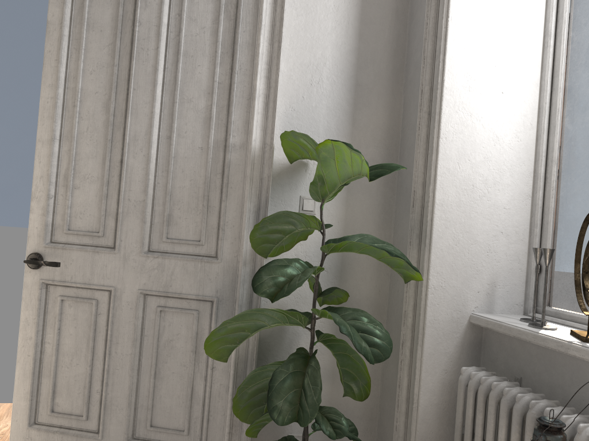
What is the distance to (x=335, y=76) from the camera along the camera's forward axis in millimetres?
2347

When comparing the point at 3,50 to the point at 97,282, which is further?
the point at 3,50

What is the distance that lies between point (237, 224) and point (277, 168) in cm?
31

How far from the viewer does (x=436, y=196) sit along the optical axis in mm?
2068

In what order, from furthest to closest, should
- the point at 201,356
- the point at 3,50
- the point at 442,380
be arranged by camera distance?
the point at 3,50
the point at 201,356
the point at 442,380

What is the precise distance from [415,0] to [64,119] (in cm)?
175

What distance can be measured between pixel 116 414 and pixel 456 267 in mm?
1642

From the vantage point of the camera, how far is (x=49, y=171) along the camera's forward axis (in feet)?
7.87

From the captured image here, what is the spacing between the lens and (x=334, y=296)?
2175 mm

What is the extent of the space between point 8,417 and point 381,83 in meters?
2.82

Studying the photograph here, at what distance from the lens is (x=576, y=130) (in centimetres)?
204

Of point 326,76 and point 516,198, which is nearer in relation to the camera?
point 516,198

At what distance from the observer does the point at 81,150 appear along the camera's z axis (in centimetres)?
240

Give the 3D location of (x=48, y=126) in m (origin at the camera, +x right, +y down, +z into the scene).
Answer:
(-1.17, -0.47, 2.41)

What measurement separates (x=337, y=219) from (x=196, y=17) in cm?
113

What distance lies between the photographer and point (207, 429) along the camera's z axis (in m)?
2.25

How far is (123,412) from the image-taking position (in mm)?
2312

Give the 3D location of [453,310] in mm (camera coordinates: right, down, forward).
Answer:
(652, 353, 2089)

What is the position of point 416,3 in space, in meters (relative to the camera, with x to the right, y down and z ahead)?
(0.57, -1.04, 2.38)

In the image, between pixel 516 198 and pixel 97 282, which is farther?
pixel 97 282

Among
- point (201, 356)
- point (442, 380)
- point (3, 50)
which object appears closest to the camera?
point (442, 380)

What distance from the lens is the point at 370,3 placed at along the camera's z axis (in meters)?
2.39

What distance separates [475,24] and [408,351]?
139cm
